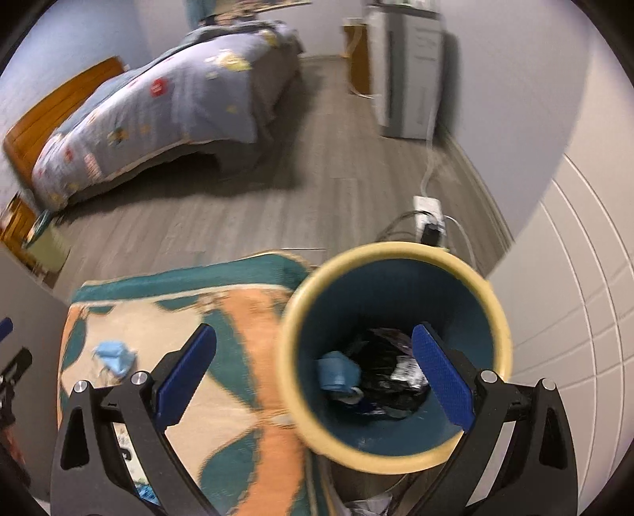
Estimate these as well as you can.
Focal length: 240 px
Where in the image can you see a power strip? If it isn't there, say "absent".
x=430, y=207
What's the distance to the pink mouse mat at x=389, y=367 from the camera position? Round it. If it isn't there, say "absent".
absent
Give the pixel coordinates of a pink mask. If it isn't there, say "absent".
absent
What's the camera depth reading for point x=393, y=300? Round it.
13 inches
Locate a blue mask and estimate the distance from the camera (inches). If it isn't there, say "absent".
x=337, y=375, 13 inches
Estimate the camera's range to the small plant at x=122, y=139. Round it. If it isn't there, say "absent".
absent
What distance separates point x=503, y=267 from the camera? Round it.
14 inches
